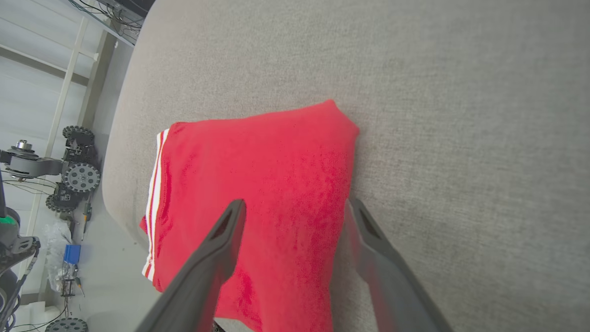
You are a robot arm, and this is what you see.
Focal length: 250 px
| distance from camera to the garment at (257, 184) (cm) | 16.0 |
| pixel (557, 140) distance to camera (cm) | 9.2 |
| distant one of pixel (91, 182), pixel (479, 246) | pixel (91, 182) |
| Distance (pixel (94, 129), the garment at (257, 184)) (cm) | 232.9 |
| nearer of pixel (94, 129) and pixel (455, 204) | pixel (455, 204) |
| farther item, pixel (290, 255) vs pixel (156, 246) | pixel (156, 246) |
